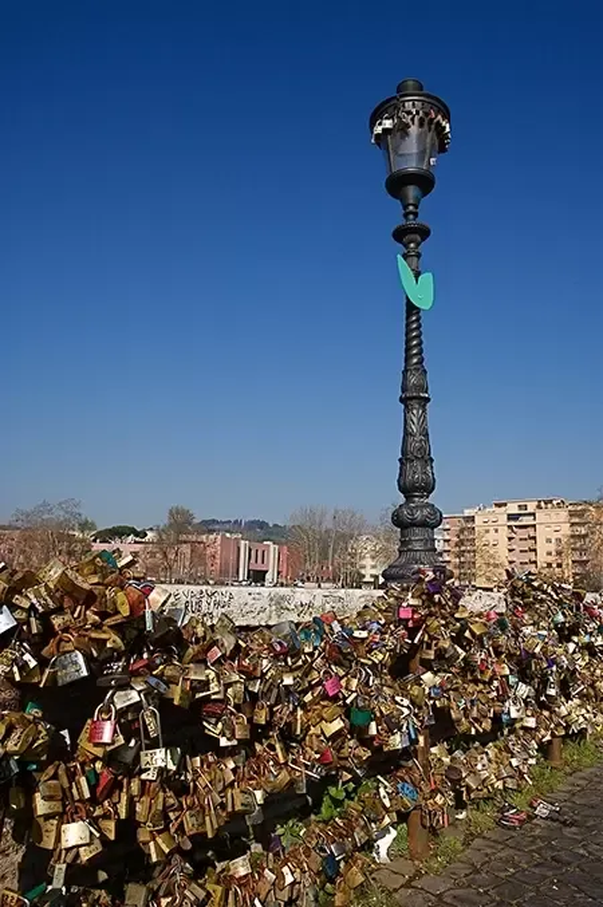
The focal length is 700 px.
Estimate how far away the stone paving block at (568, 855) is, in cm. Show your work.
Endpoints: (551, 857), (586, 855)
Actual size ~ 21.4 cm
Size in the image = sqrt((586 - 551)**2 + (857 - 855)**2) = 35 px
Depth = focal length * actual size / size in the image = 700 * 21.4 / 35 = 428.0 cm
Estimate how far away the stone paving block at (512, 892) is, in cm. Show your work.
Endpoints: (495, 891), (533, 891)
Actual size ~ 20.9 cm
Size in the image = 533 - 495 = 38 px
Depth = focal length * actual size / size in the image = 700 * 20.9 / 38 = 385.0 cm
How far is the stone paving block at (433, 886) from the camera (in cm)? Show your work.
Endpoints: (413, 884), (452, 886)
Actual size ~ 21.6 cm
Size in the image = sqrt((452 - 413)**2 + (886 - 884)**2) = 39 px
Depth = focal length * actual size / size in the image = 700 * 21.6 / 39 = 387.7 cm
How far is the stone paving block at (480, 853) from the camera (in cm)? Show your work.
Endpoints: (467, 851), (494, 851)
Actual size ~ 16.5 cm
Size in the image = 494 - 467 = 27 px
Depth = focal length * actual size / size in the image = 700 * 16.5 / 27 = 427.8 cm
